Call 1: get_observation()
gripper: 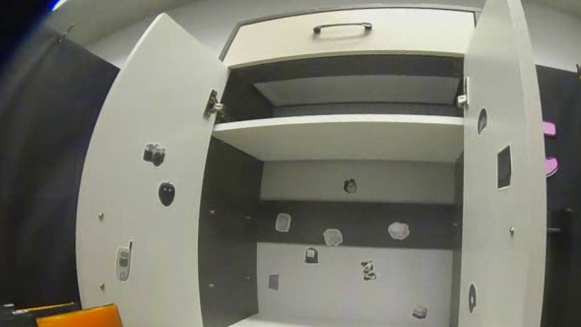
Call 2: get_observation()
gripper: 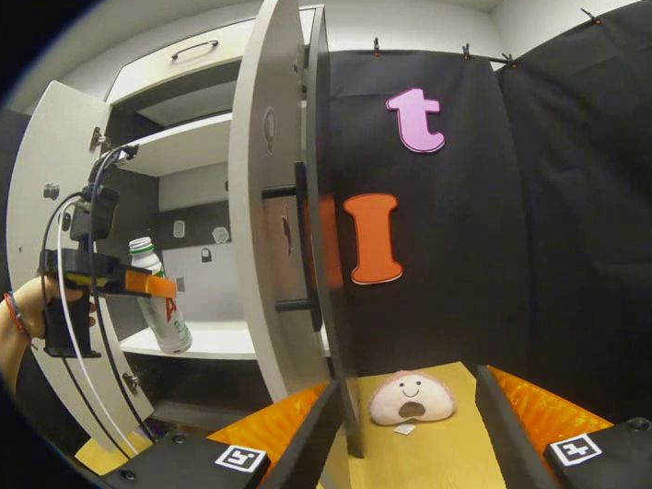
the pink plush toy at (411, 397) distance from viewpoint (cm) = 60
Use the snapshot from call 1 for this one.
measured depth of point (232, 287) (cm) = 69
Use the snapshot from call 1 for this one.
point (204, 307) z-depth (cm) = 56
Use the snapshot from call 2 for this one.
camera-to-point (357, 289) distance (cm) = 97
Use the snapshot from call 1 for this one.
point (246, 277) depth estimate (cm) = 76
